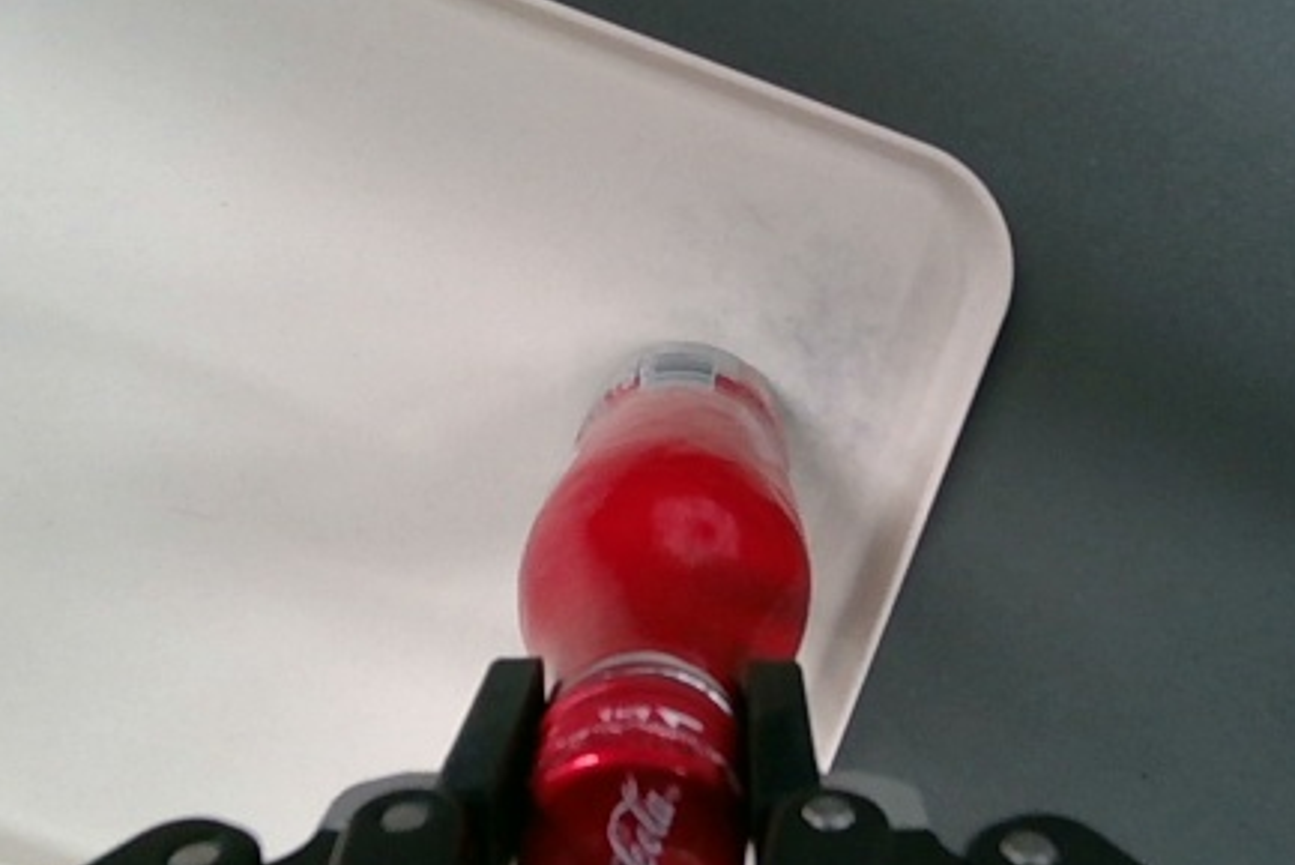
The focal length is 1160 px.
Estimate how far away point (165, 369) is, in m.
0.308
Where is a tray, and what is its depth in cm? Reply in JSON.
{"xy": [204, 246], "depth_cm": 30.8}
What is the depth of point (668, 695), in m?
0.126
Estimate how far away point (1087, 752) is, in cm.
31.6
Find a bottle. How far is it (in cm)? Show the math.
Pixel: (665, 561)
Edges: (530, 646), (797, 646)
Size in the image = 797 - 530 = 267 px
Physical size: about 3.8 cm
Depth = focal length * physical size / size in the image = 1160 * 3.8 / 267 = 16.5 cm
